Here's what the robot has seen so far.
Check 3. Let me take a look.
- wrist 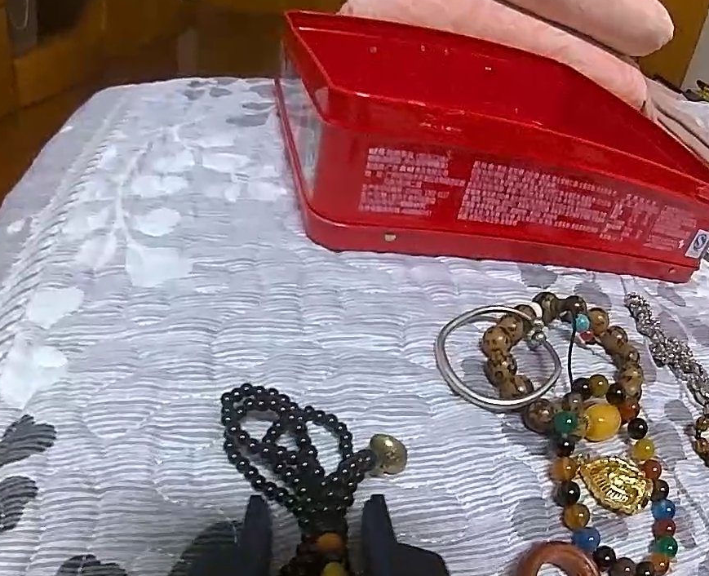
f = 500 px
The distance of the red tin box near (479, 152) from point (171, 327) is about 13.2 cm.
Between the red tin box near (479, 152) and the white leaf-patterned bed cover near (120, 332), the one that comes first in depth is the white leaf-patterned bed cover.
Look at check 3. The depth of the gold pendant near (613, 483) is 13.7 cm.
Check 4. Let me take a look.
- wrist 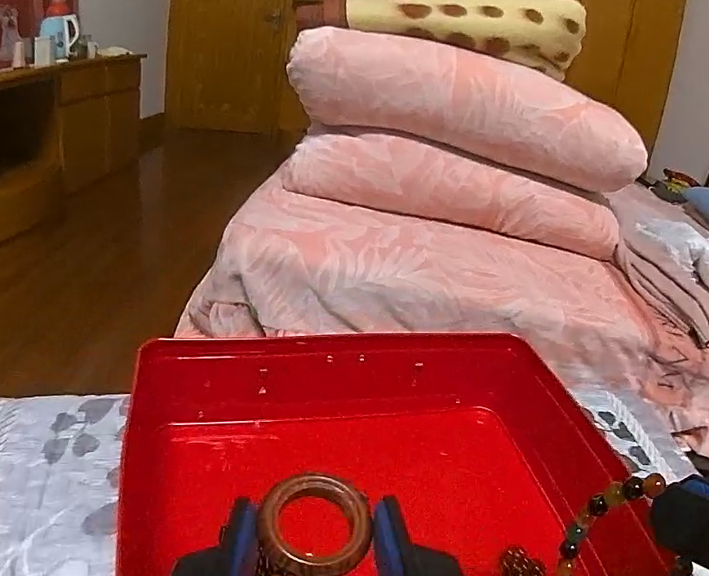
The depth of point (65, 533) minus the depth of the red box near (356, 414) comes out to -12.0 cm.
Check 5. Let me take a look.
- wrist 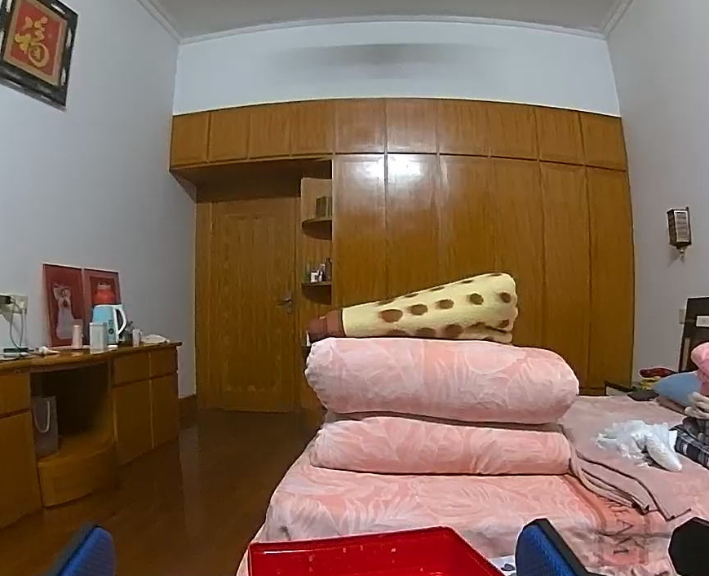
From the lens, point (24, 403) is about 151.2 cm away.
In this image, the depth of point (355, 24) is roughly 374.1 cm.
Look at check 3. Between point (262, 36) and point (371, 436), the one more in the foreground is point (371, 436).
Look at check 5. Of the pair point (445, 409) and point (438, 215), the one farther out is point (438, 215).
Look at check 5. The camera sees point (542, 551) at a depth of 9.9 cm.
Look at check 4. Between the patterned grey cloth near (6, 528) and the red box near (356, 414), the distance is 23.1 cm.
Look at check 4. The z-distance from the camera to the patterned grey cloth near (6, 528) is 19.6 cm.
